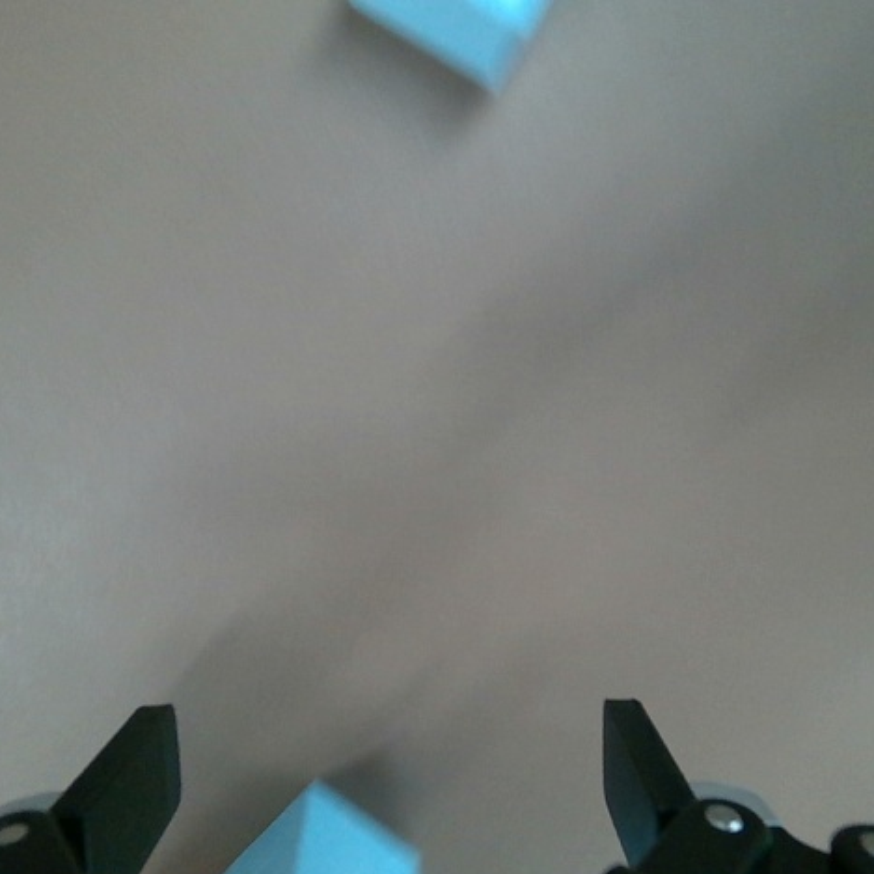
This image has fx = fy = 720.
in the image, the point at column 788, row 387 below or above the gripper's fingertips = Above.
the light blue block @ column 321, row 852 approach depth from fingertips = 10.6 centimeters.
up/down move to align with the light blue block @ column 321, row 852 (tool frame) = Down: 11.1 centimeters.
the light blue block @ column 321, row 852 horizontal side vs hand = Left.
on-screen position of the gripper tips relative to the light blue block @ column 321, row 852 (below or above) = Above.
